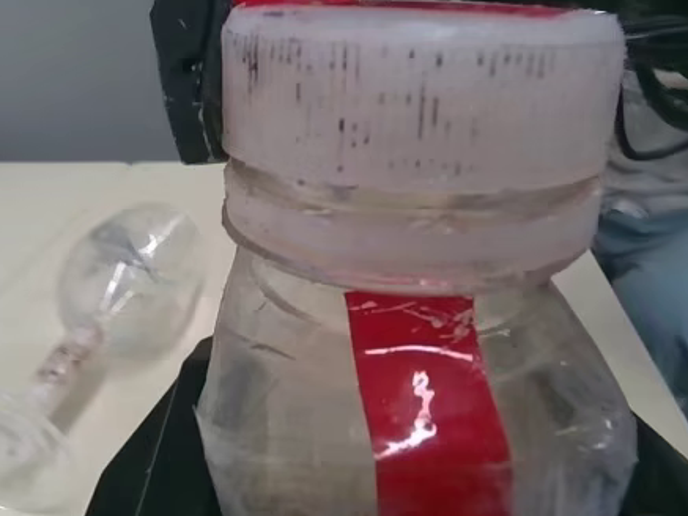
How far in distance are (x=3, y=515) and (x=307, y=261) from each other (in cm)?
24.8

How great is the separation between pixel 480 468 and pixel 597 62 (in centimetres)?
3.9

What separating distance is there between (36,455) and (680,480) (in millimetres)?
256

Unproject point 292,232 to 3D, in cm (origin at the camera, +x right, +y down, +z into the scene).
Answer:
(-0.5, -0.3, 6.1)

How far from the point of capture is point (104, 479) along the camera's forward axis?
63mm

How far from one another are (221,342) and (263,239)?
0.048 ft

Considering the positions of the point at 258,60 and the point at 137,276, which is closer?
the point at 258,60

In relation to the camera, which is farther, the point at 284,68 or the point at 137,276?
the point at 137,276

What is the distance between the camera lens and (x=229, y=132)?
0.06m

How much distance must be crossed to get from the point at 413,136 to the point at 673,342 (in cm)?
89.7

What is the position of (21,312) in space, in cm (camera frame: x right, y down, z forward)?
(-20.0, 3.3, 37.5)

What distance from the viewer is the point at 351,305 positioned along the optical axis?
0.201ft

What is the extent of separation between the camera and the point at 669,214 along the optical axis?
0.98 metres

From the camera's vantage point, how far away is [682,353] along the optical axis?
829 millimetres

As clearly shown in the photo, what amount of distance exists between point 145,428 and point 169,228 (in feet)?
0.96

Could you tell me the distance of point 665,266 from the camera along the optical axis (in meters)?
0.89

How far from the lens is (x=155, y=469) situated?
6.2 centimetres

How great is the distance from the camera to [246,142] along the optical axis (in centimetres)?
6.2

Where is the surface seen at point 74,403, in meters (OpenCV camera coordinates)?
(-0.133, 0.072, 0.299)

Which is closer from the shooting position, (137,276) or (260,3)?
(260,3)

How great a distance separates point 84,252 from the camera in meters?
0.32
